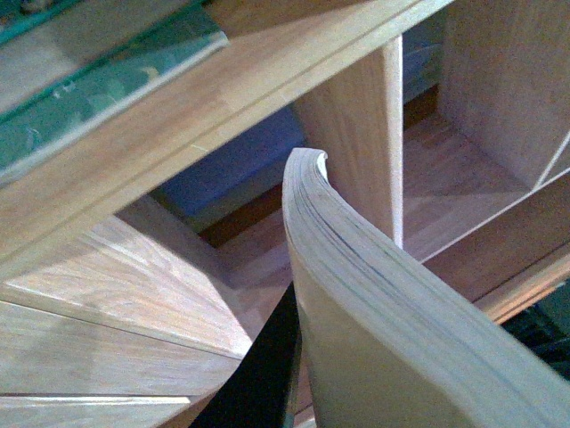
From the camera, how far is the green book seen at column 98, row 85, in inches?
Maybe 10.1 in.

Based on this photo, what's the distance between pixel column 99, row 349 and the green book seen at column 98, row 85, in inches?
Approximately 11.0 in.

Of pixel column 304, row 14 and pixel column 99, row 349, which lies nearer to the camera?
I'd say pixel column 304, row 14.

What's the range from the camera to pixel column 232, row 38, in inches?
Its depth is about 9.7 in.

Pixel column 110, row 203 closer than pixel column 224, row 352?
yes

Q: distance between pixel column 232, row 38 and pixel column 110, row 203, in inches?
Best guess: 5.6 in.

What's the depth to pixel column 80, row 105, in inches?
Close to 9.9 in.

